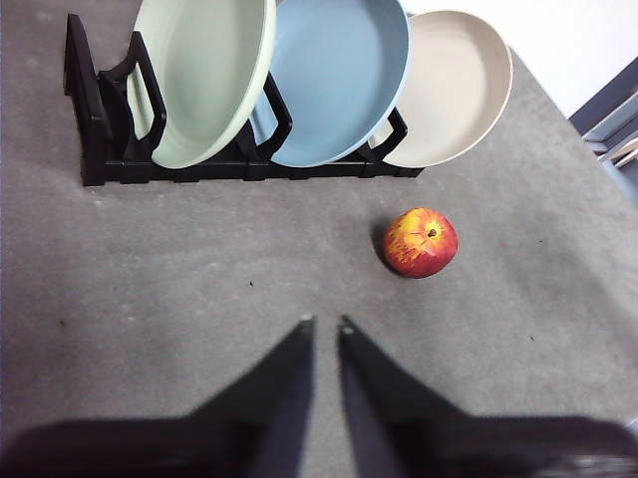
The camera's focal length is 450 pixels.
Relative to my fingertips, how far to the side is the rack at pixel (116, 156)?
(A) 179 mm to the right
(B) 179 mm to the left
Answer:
(B) 179 mm to the left
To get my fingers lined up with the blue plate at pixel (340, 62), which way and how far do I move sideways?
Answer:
14 mm to the right.
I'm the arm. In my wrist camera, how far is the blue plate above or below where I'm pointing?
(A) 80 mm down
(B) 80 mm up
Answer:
(B) 80 mm up
